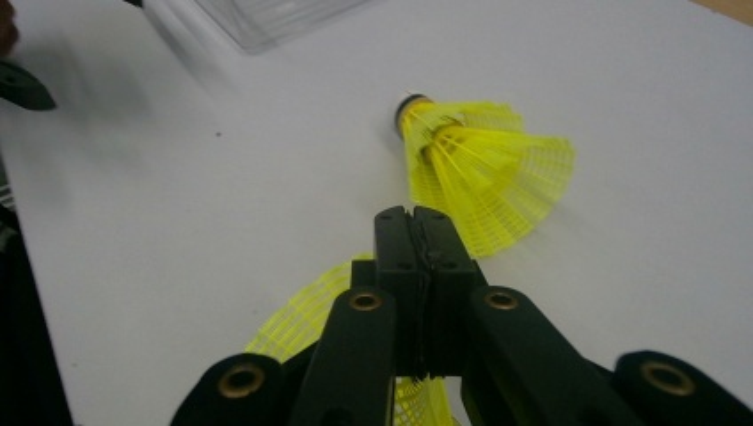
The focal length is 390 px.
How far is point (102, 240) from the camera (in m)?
0.202
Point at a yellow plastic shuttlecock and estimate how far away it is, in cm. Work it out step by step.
Location: (491, 173)
Opposite edges: (411, 96), (542, 219)
Span in pixels = √((542 - 411)² + (219 - 96)²) = 180 px
True span ≈ 9.9 cm
Distance from the camera = focal length · true span / span in pixels = 390 · 9.9 / 180 = 21.4 cm
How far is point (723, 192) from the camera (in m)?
0.216
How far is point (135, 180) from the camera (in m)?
0.224
